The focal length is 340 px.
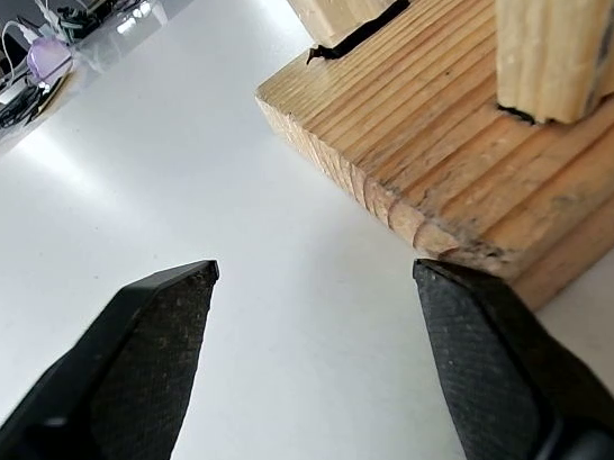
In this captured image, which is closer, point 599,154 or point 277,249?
point 599,154

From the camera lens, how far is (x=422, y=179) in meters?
0.100

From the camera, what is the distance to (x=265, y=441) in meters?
0.095

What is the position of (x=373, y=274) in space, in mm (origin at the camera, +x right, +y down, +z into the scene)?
(23, 15, 114)

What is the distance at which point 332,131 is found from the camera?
0.448 feet

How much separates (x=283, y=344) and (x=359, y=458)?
0.133ft

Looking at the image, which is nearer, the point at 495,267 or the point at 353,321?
the point at 495,267

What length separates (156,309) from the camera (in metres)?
0.068

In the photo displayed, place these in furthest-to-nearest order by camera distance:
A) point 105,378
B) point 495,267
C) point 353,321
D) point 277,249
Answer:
point 277,249 > point 353,321 > point 495,267 > point 105,378

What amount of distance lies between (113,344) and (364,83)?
0.137 m

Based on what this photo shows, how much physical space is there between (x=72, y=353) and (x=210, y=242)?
10.6 cm

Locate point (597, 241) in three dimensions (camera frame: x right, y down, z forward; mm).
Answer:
(72, 3, 85)

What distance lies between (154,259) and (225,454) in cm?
10.4

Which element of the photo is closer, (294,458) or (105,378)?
(105,378)

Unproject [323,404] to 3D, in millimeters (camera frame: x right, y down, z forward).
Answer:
(5, 51, 96)

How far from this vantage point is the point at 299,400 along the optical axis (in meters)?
0.100

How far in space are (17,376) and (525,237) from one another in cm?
21.3

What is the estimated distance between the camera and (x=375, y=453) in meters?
0.084

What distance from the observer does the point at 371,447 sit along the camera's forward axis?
85mm

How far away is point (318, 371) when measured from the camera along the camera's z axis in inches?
4.06

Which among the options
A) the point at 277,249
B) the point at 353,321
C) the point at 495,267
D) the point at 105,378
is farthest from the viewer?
the point at 277,249

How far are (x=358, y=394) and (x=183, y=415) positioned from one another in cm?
4.7

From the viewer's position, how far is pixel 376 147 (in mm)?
119
